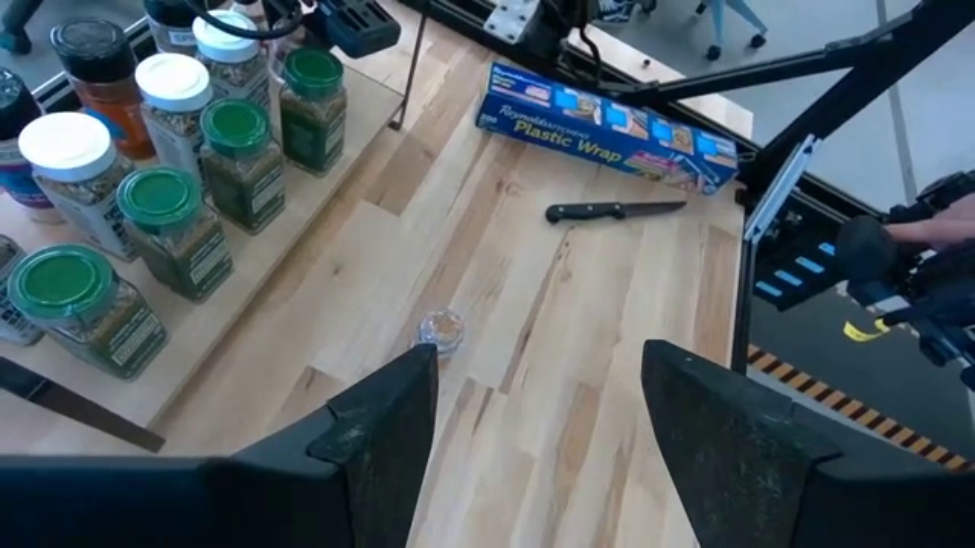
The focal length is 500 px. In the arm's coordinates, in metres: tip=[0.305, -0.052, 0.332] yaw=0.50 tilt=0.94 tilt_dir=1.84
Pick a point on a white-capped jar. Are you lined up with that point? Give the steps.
White-capped jar: pixel (69, 151)
Going straight down, the gripper lands at: (374, 518)
Gap right in the image: about -0.219 m
Gap up in the image: about 0.175 m
Image right, in the arm's axes = (cos(yaw), sin(yaw)) = (cos(0.50), sin(0.50)) = (0.878, 0.479)
Image up, in the arm's axes = (-sin(yaw), cos(yaw)) = (-0.479, 0.878)
Move = gap right * image right + gap up * image up = -0.219 * (0.878, 0.479) + 0.175 * (-0.479, 0.878) = (-0.276, 0.049) m
New position = tip + move = (0.305, -0.052) + (-0.276, 0.049) = (0.029, -0.003) m
Distance to move = sqrt((-0.276)^2 + 0.049^2) = 0.280 m
Lined up (within 0.02 m)? 0.280 >= 0.02, so no
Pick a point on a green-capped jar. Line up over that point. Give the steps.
Green-capped jar: pixel (174, 227)
Going straight down, the gripper lands at: (374, 518)
Gap right in the image: about -0.154 m
Gap up in the image: about 0.140 m
Image right, in the arm's axes = (cos(yaw), sin(yaw)) = (cos(0.50), sin(0.50)) = (0.878, 0.479)
Image up, in the arm's axes = (-sin(yaw), cos(yaw)) = (-0.479, 0.878)
Move = gap right * image right + gap up * image up = -0.154 * (0.878, 0.479) + 0.140 * (-0.479, 0.878) = (-0.202, 0.049) m
New position = tip + move = (0.305, -0.052) + (-0.202, 0.049) = (0.103, -0.003) m
Distance to move = sqrt((-0.202)^2 + 0.049^2) = 0.208 m
Lined up already (within 0.02 m)? 0.208 >= 0.02, so no
